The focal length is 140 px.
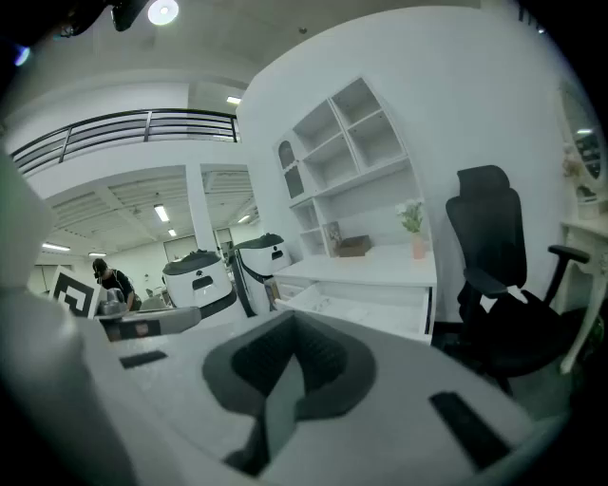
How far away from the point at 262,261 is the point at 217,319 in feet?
2.192

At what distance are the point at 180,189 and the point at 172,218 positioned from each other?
1.703m

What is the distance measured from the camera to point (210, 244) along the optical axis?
1688 mm

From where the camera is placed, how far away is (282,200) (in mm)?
1680

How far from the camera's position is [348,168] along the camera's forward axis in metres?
1.041

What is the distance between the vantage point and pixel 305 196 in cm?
111.0

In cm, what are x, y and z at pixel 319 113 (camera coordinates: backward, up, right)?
(-88.9, 101.1, 16.3)

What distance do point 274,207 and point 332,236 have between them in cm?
101.9

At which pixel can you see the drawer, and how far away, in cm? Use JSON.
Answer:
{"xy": [381, 307], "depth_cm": 53.6}

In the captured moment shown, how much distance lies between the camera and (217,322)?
95.7 centimetres

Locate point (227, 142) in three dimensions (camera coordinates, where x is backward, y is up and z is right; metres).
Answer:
(-1.861, 1.581, -1.124)

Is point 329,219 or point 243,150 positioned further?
point 243,150

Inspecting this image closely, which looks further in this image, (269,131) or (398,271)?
(269,131)

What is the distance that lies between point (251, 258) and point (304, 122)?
4.366 ft

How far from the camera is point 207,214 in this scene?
1.690 m

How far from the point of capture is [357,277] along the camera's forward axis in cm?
62.5

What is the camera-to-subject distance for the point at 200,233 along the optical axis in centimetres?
161.8

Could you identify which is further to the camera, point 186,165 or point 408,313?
point 186,165
